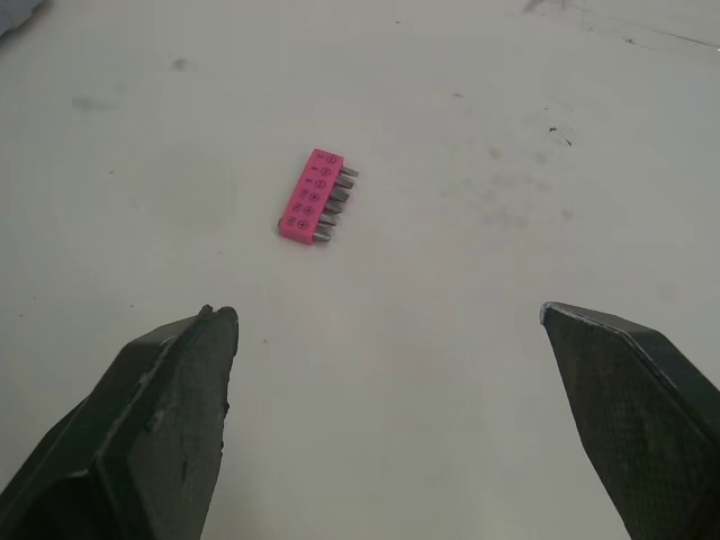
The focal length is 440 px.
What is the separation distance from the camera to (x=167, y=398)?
6.4cm

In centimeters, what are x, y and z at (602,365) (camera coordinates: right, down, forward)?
(4.3, 1.6, 7.7)

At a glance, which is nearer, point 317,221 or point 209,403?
point 209,403

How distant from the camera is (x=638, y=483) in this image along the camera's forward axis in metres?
0.07

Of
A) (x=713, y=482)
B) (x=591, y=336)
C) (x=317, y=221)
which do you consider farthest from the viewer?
(x=317, y=221)

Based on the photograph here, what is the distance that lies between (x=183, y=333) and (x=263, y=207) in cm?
13.8

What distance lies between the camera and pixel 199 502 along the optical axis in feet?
0.24

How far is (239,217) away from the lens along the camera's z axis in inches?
7.92

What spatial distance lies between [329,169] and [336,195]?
0.01 meters

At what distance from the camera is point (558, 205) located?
0.758 ft

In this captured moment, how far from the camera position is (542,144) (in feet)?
0.82

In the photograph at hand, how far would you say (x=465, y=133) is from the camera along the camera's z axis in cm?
24.6

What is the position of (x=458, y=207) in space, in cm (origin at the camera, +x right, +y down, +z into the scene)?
(5.1, -3.3, 22.1)

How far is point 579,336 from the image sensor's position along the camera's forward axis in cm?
8.4

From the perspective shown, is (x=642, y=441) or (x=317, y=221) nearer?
(x=642, y=441)

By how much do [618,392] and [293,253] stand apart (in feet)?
0.48

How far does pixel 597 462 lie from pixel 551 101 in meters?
0.25

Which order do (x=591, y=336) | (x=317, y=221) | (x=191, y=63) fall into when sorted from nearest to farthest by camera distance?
(x=591, y=336) → (x=317, y=221) → (x=191, y=63)

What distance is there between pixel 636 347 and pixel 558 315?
0.078ft

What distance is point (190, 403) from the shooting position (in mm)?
71

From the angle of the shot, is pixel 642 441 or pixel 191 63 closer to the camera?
pixel 642 441

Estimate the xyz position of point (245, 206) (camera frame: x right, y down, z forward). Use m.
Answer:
(-0.051, -0.031, 0.205)
